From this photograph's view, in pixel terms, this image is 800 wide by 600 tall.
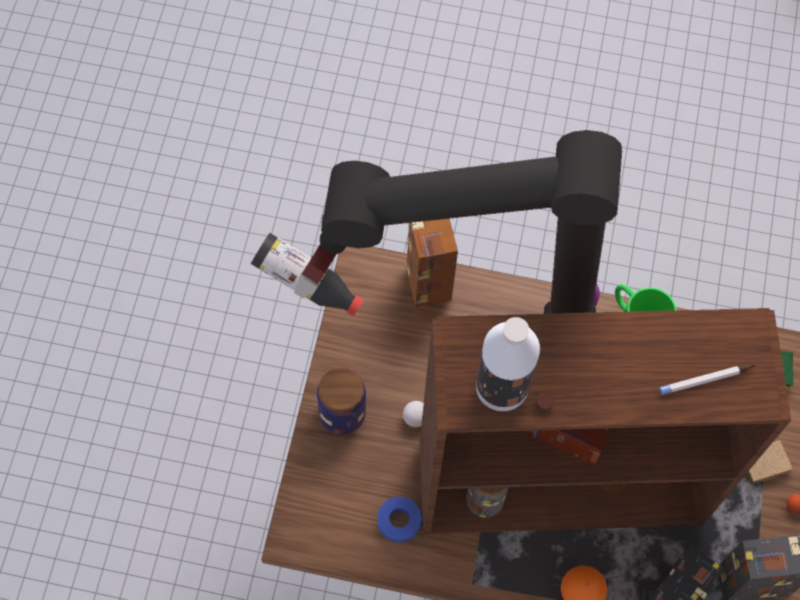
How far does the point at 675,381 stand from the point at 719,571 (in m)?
0.490

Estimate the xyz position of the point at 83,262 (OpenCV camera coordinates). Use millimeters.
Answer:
(-748, -89, 3359)

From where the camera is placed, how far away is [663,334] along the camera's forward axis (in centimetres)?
184.2

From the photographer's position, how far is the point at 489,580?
7.325 feet

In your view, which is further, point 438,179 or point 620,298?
point 620,298

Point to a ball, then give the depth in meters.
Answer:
(413, 413), 2.298 meters

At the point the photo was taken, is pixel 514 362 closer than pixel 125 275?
Yes

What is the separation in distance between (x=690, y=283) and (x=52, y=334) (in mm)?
1499

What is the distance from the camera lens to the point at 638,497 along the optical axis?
7.480ft

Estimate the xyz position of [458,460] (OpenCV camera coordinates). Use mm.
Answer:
(84, 230, 2034)

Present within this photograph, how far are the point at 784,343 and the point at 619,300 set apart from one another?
0.954 feet

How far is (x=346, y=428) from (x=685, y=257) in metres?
1.379

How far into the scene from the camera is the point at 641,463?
2037mm

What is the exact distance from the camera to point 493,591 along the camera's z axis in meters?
2.226

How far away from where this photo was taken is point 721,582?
2226mm

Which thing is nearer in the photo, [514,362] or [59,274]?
[514,362]

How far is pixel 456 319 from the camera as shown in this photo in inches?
72.63

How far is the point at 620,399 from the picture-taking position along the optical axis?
1.805m
